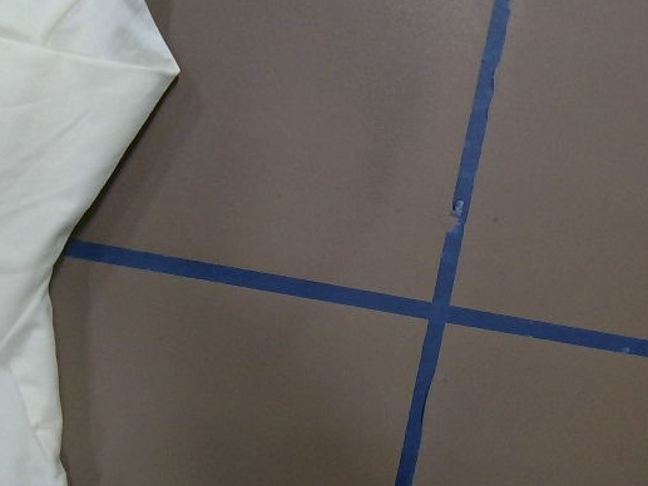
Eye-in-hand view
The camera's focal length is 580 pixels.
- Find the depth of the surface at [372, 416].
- It's 32.2 cm away.
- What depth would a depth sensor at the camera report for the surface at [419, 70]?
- Its depth is about 31.4 cm.
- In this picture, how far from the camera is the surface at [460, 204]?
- Roughly 31.7 cm from the viewpoint.
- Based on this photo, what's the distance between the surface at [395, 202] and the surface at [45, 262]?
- I'd say 18.8 cm.
